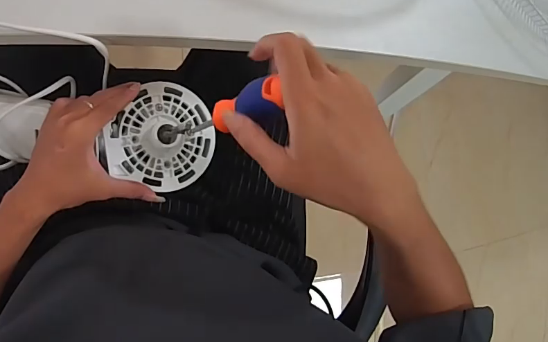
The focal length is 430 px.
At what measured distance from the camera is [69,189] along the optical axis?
1.193ft

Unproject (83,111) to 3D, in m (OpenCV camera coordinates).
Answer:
(-0.181, -0.056, 0.374)

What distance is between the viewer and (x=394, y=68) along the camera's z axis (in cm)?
92.1

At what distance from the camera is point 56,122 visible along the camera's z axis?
36.7 centimetres

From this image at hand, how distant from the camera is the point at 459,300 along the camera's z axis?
35.9cm

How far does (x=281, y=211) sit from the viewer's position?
0.51 meters

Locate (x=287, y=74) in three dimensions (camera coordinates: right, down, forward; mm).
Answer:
(10, -62, 275)

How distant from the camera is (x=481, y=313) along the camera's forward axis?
36.1cm

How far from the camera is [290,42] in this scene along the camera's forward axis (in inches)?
10.87

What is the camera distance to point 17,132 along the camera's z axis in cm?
39.3

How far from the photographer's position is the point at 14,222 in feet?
1.10

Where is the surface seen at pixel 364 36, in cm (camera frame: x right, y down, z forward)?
(10.8, -14.6, 45.9)
